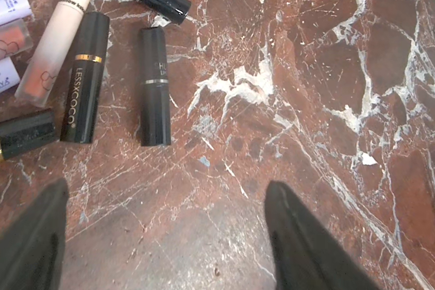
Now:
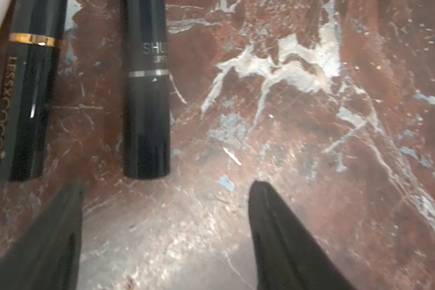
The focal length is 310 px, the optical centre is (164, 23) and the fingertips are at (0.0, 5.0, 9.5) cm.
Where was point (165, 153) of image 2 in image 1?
[167, 137]
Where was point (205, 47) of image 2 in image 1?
[188, 72]
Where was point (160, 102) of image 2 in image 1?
[164, 103]
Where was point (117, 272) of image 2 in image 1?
[135, 219]
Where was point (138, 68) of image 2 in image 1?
[151, 78]
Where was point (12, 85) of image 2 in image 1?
[80, 84]
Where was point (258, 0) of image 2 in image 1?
[220, 44]
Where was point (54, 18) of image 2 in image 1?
[102, 47]
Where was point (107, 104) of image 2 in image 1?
[128, 105]
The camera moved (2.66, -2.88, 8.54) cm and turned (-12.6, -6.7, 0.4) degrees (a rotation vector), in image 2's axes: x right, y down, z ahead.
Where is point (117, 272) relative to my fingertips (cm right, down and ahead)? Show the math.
In image 1: (135, 219)
Lens distortion: small
With the camera's turn undone = (135, 219) rotated by (12.6, 6.7, -0.4) degrees = (174, 134)
Disparity in y = 134 - 272 = -138 px
Pixels from centre = 134 - 23 = 111 px
Depth = (focal length * move down - pixels from centre * move ahead) / disparity = (310 * (-2.88) - 111 * 8.54) / (-138) = (-892.8 - 947.94) / (-138) = -1840.74 / (-138) = 13.3 cm
Right of the camera: about -2.0 cm
Down from the camera: about 10.0 cm
Offset = (right, down, depth) - fingertips = (-2.0, 10.0, 13.3) - (0.0, 5.0, 9.5) = (-2.0, 5.0, 3.8) cm
Would closing now pinch that exact spot? no
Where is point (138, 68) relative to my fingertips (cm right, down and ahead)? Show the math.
In image 1: (151, 78)
Lens distortion: small
With the camera's turn undone = (151, 78) rotated by (12.6, 6.7, -0.4) degrees = (188, 9)
Disparity in y = 9 - 68 = -59 px
Pixels from centre = 9 - 23 = -14 px
Depth = (focal length * move down - pixels from centre * move ahead) / disparity = (310 * (-2.88) - (-14) * 8.54) / (-59) = (-892.8 - (-119.56)) / (-59) = -773.24 / (-59) = 13.1 cm
Right of the camera = (x - centre x) * depth / focal length = (138 - 164) * 13.1 / 310 = -1.1 cm
Down from the camera = (y - centre y) * depth / focal length = (68 - 23) * 13.1 / 310 = 1.9 cm
Offset = (right, down, depth) - fingertips = (-1.1, 1.9, 13.1) - (0.0, 5.0, 9.5) = (-1.1, -3.1, 3.6) cm
Would closing now pinch that exact spot? no
